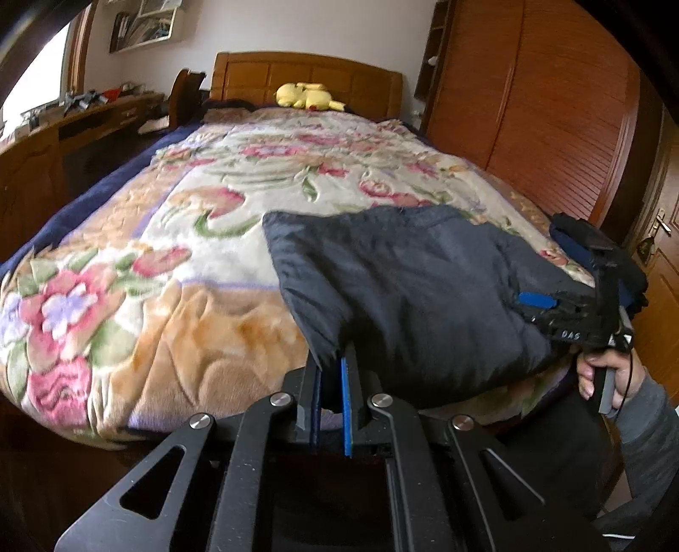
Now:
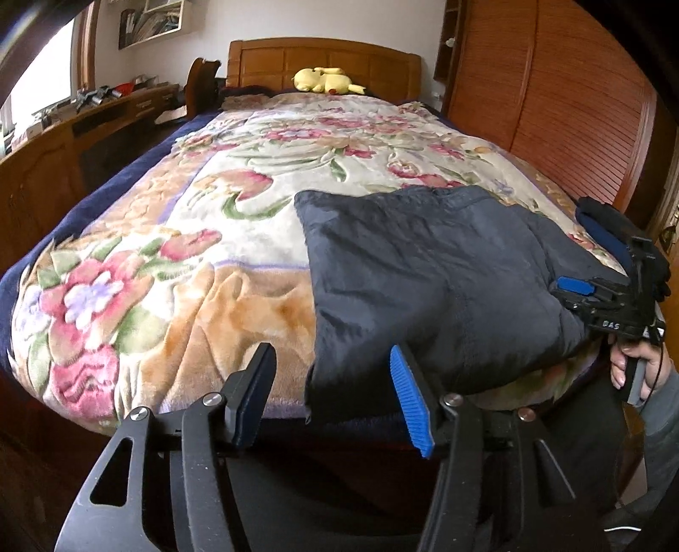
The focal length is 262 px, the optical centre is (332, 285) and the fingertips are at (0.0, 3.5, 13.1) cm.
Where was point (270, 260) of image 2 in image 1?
[235, 279]
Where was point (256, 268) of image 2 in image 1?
[221, 287]
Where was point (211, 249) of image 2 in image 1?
[180, 267]
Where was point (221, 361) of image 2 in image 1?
[183, 377]
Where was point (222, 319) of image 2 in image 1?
[186, 336]
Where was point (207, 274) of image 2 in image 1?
[174, 291]
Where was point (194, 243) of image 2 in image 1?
[165, 260]
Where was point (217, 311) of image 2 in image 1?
[181, 328]
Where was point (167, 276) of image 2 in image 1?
[138, 292]
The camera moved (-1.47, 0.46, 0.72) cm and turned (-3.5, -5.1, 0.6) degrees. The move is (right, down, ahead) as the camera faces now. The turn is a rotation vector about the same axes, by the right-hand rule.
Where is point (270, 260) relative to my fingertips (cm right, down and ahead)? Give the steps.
Match in image 1: (235, 279)
Lens distortion: too large to triangulate
Depth ≈ 26.2 cm
Right of the camera ≈ -6.4 cm
Down from the camera ≈ -2.6 cm
From the fingertips = (right, down, depth) − fingertips = (-6.4, -2.6, 26.2) − (0.0, 3.5, 13.1) = (-6.4, -6.1, 13.1) cm
If I closed now, would that point be between the fingertips? no
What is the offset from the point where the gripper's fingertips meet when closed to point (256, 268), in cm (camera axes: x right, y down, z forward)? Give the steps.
Match in image 1: (221, 287)
Lens distortion: small
Without the rotation = (221, 287) rotated by (3.5, 5.1, -0.6) degrees = (247, 272)
Shift in x = 247 − 256 = -9 px, too small to triangulate
Depth ≈ 24.4 cm
Right of the camera ≈ -7.3 cm
Down from the camera ≈ -1.6 cm
From the fingertips = (right, down, depth) − fingertips = (-7.3, -1.6, 24.4) − (0.0, 3.5, 13.1) = (-7.3, -5.1, 11.3) cm
If I closed now, would that point be between the fingertips? no
